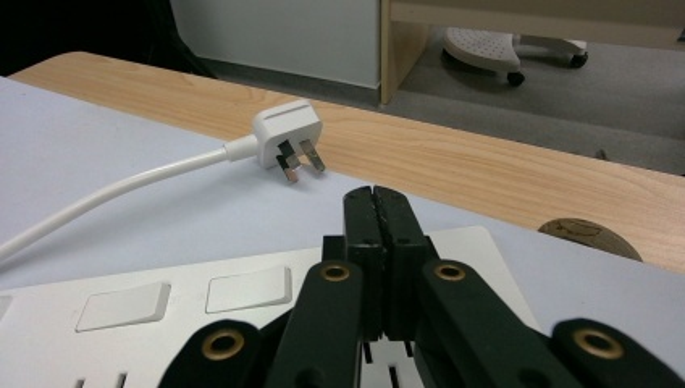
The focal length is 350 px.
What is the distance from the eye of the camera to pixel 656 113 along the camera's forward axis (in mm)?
1256

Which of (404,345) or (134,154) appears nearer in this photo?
(404,345)

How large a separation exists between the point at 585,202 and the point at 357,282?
0.20 meters

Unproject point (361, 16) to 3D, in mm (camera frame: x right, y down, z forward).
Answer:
(68, -598, 1173)

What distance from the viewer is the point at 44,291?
12.8 centimetres

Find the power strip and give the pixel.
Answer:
(247, 291)

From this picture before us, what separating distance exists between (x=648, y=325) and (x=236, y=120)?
0.905 ft

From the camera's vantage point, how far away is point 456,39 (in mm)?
1536

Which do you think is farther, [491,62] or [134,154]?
[491,62]

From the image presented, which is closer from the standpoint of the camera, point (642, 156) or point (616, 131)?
point (642, 156)

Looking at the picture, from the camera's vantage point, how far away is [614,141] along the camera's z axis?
1.16 metres

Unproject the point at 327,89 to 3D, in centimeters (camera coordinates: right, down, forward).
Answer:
(-5.6, -42.8, 142.7)

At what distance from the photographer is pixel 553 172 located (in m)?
0.22

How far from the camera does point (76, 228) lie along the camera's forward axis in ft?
0.60

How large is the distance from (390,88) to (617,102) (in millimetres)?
862

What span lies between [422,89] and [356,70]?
1.048 feet

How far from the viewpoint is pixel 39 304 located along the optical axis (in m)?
0.12

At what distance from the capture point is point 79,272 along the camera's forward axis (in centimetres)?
16.2
